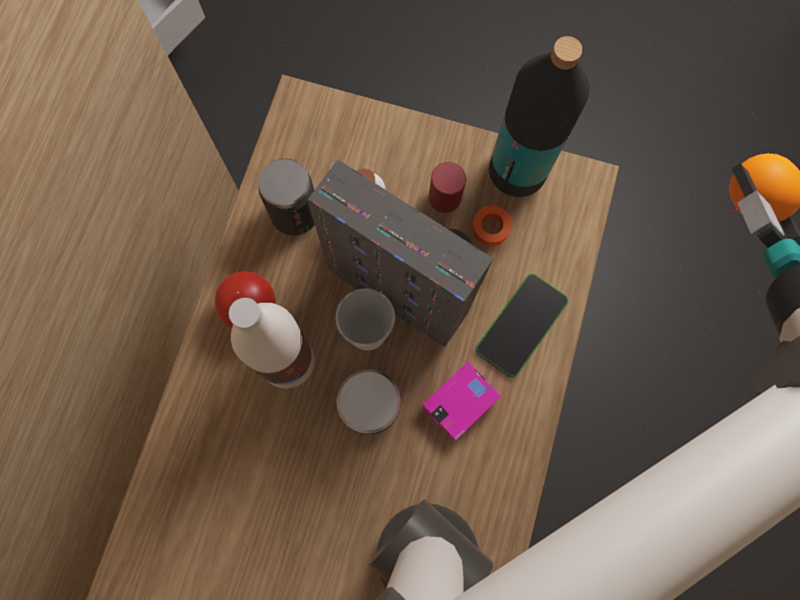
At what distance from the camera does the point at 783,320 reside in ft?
1.988

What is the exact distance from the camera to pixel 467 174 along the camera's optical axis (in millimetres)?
1068

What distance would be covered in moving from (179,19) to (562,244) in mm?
1209

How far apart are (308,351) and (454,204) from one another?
0.984ft

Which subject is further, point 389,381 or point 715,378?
point 715,378

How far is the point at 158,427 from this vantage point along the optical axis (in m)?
0.973

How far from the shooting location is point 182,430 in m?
0.973

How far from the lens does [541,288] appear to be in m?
1.019

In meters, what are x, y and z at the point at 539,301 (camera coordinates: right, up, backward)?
(0.197, -0.002, -1.014)

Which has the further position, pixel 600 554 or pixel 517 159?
pixel 517 159

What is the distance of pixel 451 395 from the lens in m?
0.961

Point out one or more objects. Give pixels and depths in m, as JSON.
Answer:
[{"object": "box", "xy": [461, 401], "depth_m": 0.959}, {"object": "can", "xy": [368, 402], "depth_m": 0.950}]

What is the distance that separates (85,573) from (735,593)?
143.3 centimetres

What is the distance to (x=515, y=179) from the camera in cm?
100.4

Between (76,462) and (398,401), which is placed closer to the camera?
(398,401)

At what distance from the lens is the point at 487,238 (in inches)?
40.32

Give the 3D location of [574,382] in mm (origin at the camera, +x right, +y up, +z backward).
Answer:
(430, -203, -1770)

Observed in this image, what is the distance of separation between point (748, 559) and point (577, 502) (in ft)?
1.355
